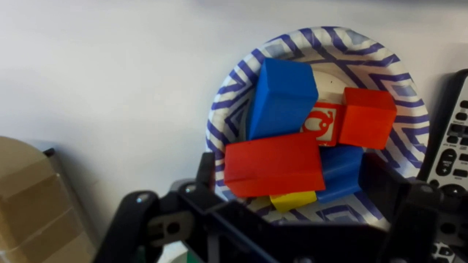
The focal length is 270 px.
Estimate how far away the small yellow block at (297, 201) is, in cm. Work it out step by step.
Physical size ≈ 3.1 cm
Opposite edges: (273, 204), (316, 199)
Size in pixels = sqrt((316 - 273)^2 + (204 - 199)^2) = 43 px
Depth = focal length * physical size / size in pixels = 270 * 3.1 / 43 = 19.5 cm
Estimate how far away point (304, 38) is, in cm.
17.0
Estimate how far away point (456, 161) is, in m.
0.206
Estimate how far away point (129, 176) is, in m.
0.223
